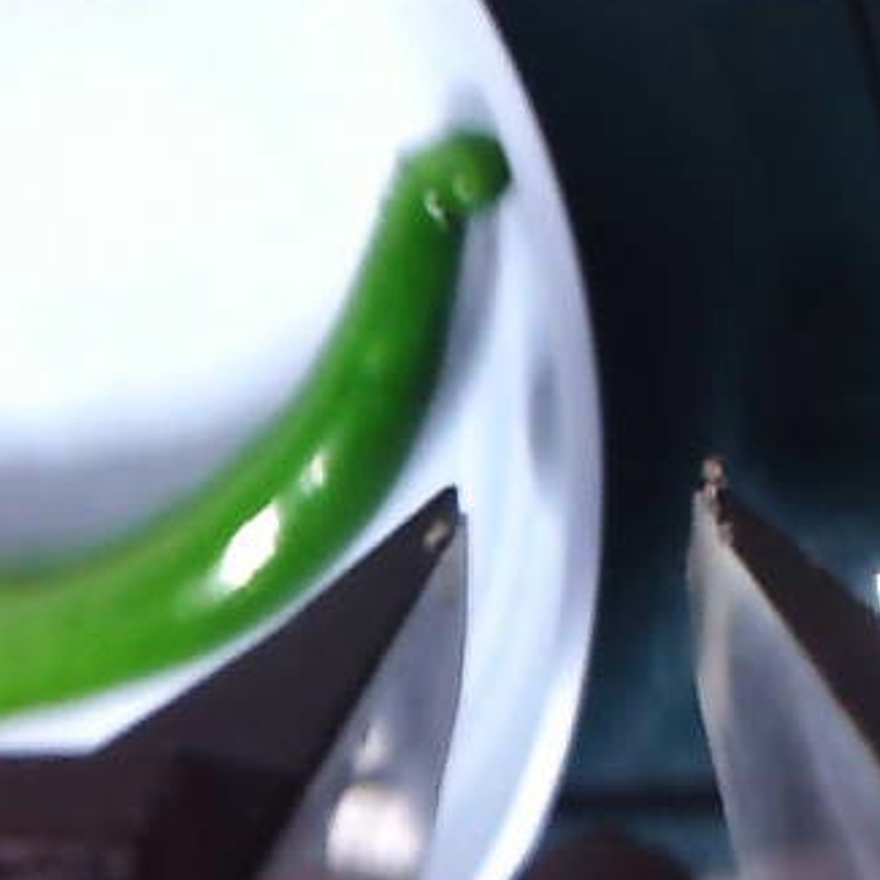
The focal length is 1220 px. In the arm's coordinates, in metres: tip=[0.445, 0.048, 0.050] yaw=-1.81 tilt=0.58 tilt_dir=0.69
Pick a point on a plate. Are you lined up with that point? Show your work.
Plate: at (88, 17)
Going straight down, the gripper lands at: (689, 523)
Gap right in the image ≈ -0.089 m
Gap up in the image ≈ 0.065 m
Image right, in the arm's axes = (cos(yaw), sin(yaw)) = (cos(-1.81), sin(-1.81)) = (-0.237, -0.972)
Image up, in the arm's axes = (-sin(yaw), cos(yaw)) = (0.972, -0.237)
Move = gap right × image right + gap up × image up = -0.089 × (-0.237, -0.972) + 0.065 × (0.972, -0.237) = (0.084, 0.071) m
New position = tip + move = (0.445, 0.048) + (0.084, 0.071) = (0.529, 0.119) m
Length of the move = √(0.084² + 0.071²) = 0.110 m
Lined up (within 0.02 m)? 0.110 ≥ 0.02, so no
